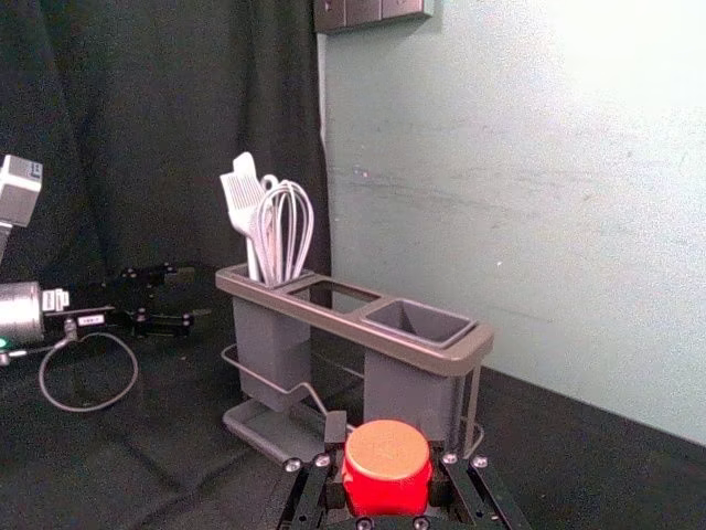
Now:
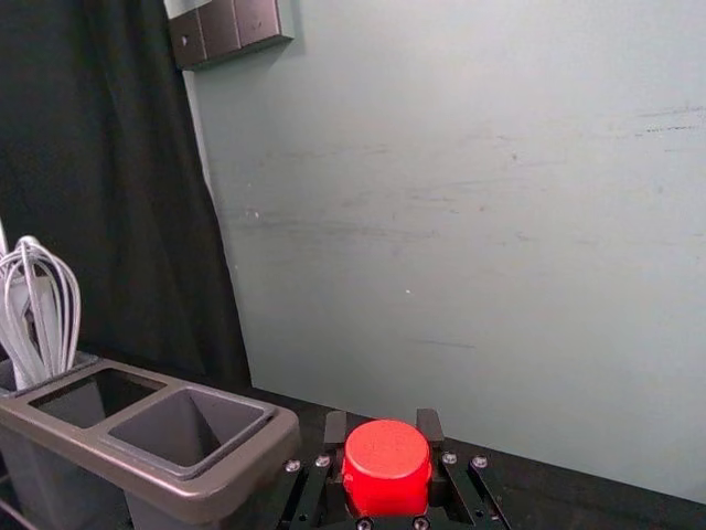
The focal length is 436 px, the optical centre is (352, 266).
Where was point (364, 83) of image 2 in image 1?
[494, 66]
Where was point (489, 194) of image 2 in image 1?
[596, 186]
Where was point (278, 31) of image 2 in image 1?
[421, 8]
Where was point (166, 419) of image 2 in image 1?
[386, 318]
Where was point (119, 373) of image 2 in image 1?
[330, 285]
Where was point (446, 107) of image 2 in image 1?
[570, 99]
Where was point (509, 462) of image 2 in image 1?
[593, 410]
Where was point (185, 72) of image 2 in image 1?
[320, 35]
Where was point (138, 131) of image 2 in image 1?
[273, 86]
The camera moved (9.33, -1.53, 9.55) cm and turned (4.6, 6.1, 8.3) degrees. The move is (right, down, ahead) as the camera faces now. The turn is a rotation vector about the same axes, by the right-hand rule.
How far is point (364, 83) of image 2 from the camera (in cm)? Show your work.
Match in image 1: (494, 66)
Lens distortion: small
Corrected for the turn = (494, 66) rotated by (-4.6, -6.1, -8.3) degrees = (415, 97)
Disparity in x = 415 - 364 = 51 px
Pixels from centre = 415 - 352 = 63 px
Depth = (focal length × move right - pixels from centre × move ahead) / disparity = (436 × 9.33 - 63 × 9.55) / 51 = (4067.88 - 601.65) / 51 = 3466.23 / 51 = 68.0 cm
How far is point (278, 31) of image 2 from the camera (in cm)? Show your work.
Match in image 1: (421, 8)
Lens distortion: small
Corrected for the turn = (421, 8) rotated by (-4.6, -6.1, -8.3) degrees = (339, 51)
Disparity in x = 339 - 278 = 61 px
Pixels from centre = 339 - 352 = -13 px
Depth = (focal length × move right - pixels from centre × move ahead) / disparity = (436 × 9.33 - (-13) × 9.55) / 61 = (4067.88 - (-124.15)) / 61 = 4192.03 / 61 = 68.7 cm
